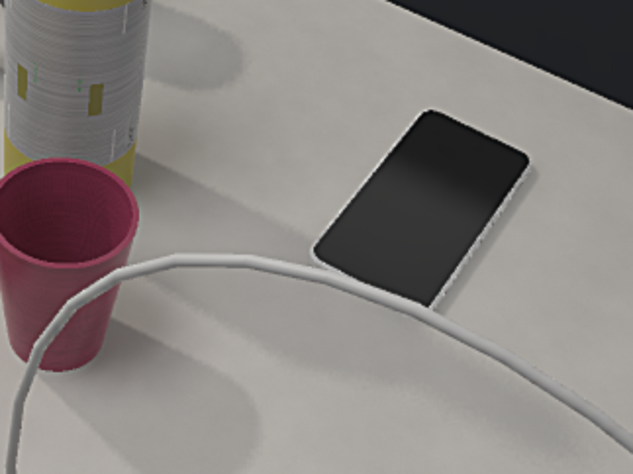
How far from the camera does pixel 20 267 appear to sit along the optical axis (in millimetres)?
649

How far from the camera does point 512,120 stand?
915 mm

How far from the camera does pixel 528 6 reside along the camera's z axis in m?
1.15

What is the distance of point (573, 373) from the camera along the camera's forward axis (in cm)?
78.2

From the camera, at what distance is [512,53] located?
46.73 inches
